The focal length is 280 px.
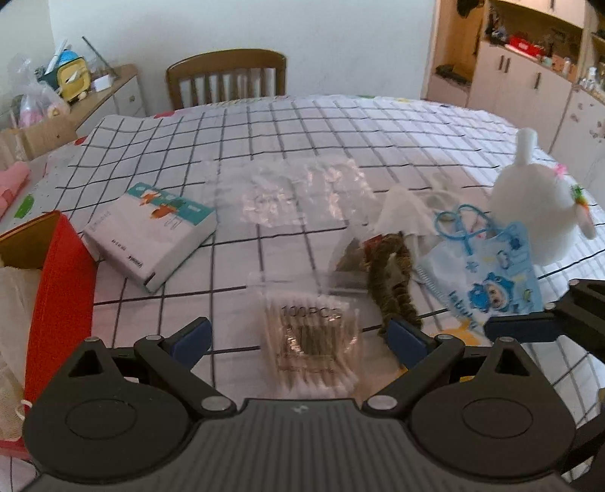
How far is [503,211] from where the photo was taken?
212 millimetres

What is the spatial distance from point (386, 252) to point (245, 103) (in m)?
0.401

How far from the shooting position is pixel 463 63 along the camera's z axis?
6.673 ft

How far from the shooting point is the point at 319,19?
828 mm

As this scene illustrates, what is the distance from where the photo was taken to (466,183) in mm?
298

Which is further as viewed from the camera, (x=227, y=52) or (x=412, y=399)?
(x=227, y=52)

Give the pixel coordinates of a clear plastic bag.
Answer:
[299,189]

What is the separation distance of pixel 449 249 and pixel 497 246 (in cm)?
4.6

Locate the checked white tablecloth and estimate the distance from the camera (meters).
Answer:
(340,125), 0.381 meters

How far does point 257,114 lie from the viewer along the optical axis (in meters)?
0.406

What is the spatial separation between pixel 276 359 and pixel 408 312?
9.0 cm

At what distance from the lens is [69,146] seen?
0.391 m

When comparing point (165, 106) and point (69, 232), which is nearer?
point (69, 232)

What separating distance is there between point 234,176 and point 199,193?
42 mm

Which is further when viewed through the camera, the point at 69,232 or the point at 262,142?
the point at 262,142

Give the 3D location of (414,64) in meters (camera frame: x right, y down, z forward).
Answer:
(0.535, -0.879, 1.039)

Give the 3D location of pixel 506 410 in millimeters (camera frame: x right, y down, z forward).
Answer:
(46, 35, 43)

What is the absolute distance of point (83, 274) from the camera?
17.9cm

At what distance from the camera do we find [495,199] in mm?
224
